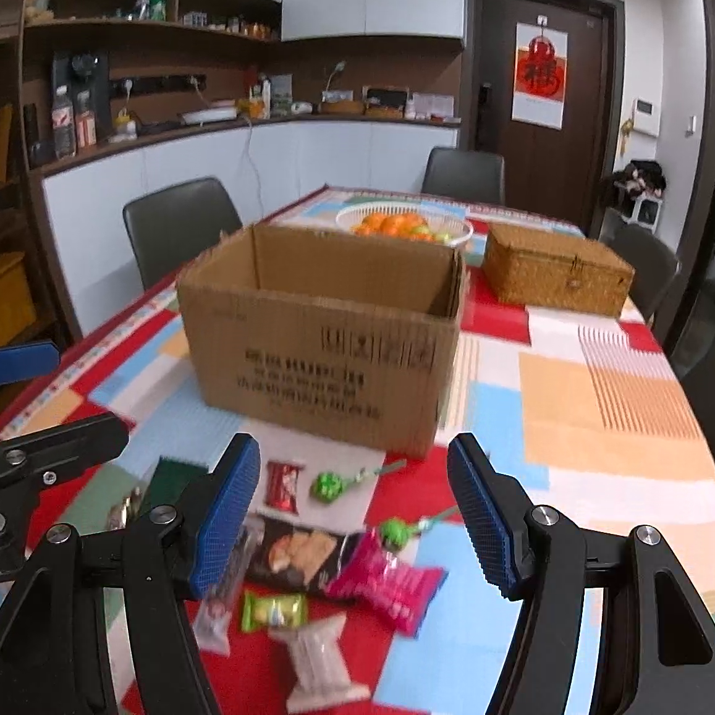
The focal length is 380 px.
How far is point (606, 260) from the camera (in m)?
0.54
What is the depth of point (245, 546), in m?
0.22
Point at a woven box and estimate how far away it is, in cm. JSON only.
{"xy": [531, 267], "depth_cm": 54.2}
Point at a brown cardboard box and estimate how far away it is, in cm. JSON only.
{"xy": [325, 334], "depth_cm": 27.2}
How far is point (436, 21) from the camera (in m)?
1.40
